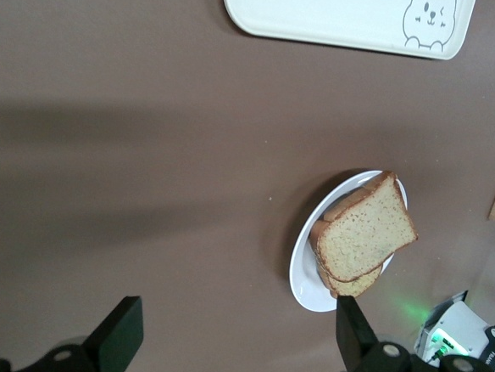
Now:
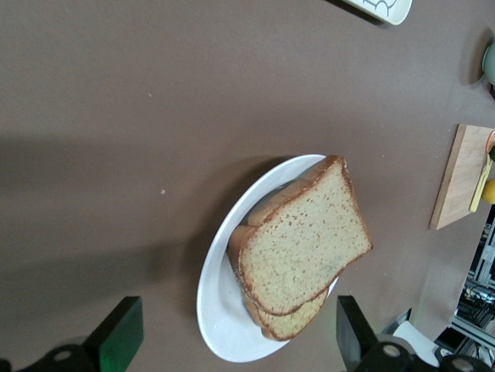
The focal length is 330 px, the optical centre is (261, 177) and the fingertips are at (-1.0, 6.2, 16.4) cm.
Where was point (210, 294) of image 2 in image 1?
[297, 264]
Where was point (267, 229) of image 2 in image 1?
[337, 224]
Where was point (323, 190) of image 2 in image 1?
[378, 197]
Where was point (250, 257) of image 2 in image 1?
[325, 242]
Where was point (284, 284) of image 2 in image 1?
[347, 261]
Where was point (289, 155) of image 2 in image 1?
[355, 168]
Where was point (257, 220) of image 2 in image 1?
[330, 217]
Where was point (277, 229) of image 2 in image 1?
[344, 224]
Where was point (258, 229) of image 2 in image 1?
[330, 224]
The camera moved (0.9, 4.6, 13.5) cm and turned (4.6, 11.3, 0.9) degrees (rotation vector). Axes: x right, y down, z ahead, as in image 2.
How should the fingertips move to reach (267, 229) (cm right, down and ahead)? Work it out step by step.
Same point in image 1: (337, 224)
Lens distortion: small
With the camera's turn undone = (337, 224) rotated by (-4.6, -11.3, -0.9) degrees = (272, 249)
Disparity in y = 249 - 229 = 20 px
Pixels from centre = 249 - 177 = 72 px
Depth = (focal length * move down - pixels from centre * move ahead) / disparity = (330 * 4.6 - 72 * 13.5) / 20 = (1518 - 972) / 20 = 546 / 20 = 27.3 cm
Right of the camera = (x - centre x) * depth / focal length = (267 - 261) * 27.3 / 330 = 0.5 cm
Down from the camera = (y - centre y) * depth / focal length = (229 - 177) * 27.3 / 330 = 4.3 cm
Offset = (right, down, depth) - fingertips = (0.5, 4.3, 27.3) - (-1.0, 6.2, 16.4) = (1.5, -1.9, 10.9) cm
If I closed now, would that point be between the fingertips? no
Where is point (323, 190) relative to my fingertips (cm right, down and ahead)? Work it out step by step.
Same point in image 1: (378, 197)
Lens distortion: small
With the camera's turn undone = (378, 197) rotated by (-4.6, -11.3, -0.9) degrees = (310, 221)
Disparity in y = 221 - 190 = 31 px
Pixels from centre = 221 - 177 = 44 px
Depth = (focal length * move down - pixels from centre * move ahead) / disparity = (330 * 4.6 - 44 * 13.5) / 31 = (1518 - 594) / 31 = 924 / 31 = 29.8 cm
Right of the camera = (x - centre x) * depth / focal length = (323 - 261) * 29.8 / 330 = 5.6 cm
Down from the camera = (y - centre y) * depth / focal length = (190 - 177) * 29.8 / 330 = 1.2 cm
Offset = (right, down, depth) - fingertips = (5.6, 1.2, 29.8) - (-1.0, 6.2, 16.4) = (6.6, -5.0, 13.4) cm
If I closed now, would that point be between the fingertips? no
